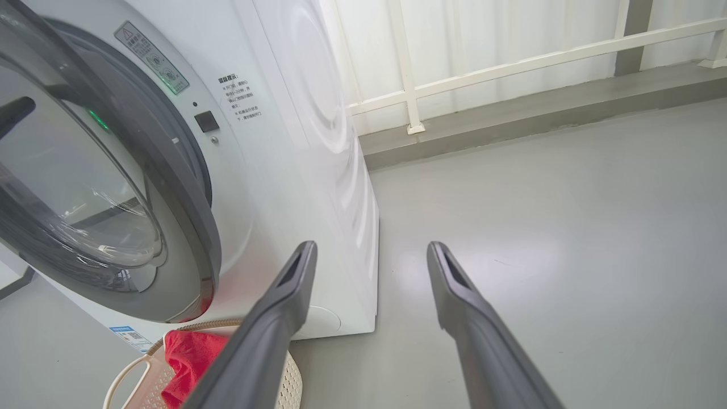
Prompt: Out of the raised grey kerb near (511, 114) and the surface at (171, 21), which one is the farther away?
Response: The raised grey kerb near (511, 114) is more distant.

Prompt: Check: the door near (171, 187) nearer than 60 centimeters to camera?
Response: Yes

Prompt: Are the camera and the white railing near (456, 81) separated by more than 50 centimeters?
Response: Yes

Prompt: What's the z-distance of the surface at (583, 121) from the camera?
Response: 105.5 centimeters or so.

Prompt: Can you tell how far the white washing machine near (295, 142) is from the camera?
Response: Estimated at 33.3 centimeters.

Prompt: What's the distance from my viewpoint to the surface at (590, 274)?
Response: 55.9 centimeters, roughly.

